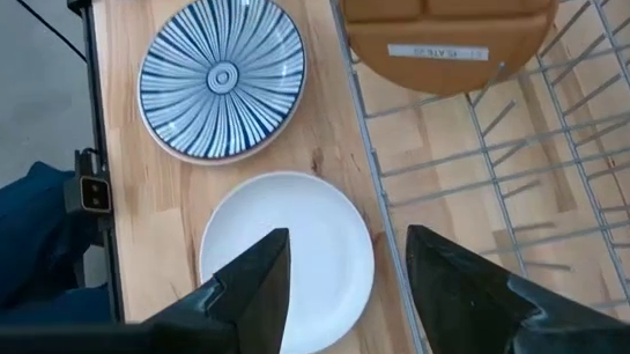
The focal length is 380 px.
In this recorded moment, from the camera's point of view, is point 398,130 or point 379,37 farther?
point 398,130

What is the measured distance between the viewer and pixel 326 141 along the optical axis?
45.1cm

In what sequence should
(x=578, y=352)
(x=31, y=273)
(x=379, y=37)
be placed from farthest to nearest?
(x=31, y=273) → (x=379, y=37) → (x=578, y=352)

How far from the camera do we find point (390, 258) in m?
0.410

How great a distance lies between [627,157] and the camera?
380 millimetres

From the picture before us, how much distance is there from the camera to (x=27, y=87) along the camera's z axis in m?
1.546

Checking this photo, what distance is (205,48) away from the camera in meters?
0.479

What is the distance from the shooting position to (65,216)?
70.9 cm

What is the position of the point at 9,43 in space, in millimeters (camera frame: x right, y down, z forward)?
(-1321, -577, 1610)

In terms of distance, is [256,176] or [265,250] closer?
[265,250]

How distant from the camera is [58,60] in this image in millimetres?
1538

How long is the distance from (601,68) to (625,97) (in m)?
0.039

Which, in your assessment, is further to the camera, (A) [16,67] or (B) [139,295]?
(A) [16,67]

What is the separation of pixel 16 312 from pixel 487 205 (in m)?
0.830

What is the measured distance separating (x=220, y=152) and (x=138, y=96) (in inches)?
5.43

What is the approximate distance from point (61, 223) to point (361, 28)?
2.241 feet

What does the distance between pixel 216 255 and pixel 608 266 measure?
16.13 inches

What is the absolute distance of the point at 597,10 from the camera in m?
0.415

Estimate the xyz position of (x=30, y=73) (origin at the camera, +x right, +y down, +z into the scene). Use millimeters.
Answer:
(-1192, -433, 1556)

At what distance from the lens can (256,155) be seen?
46.5 centimetres

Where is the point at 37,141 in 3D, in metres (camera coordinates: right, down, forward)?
(-1.109, -0.141, 1.479)

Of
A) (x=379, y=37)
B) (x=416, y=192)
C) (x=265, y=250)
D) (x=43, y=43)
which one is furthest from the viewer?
(x=43, y=43)

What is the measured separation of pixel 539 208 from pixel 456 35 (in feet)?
0.684
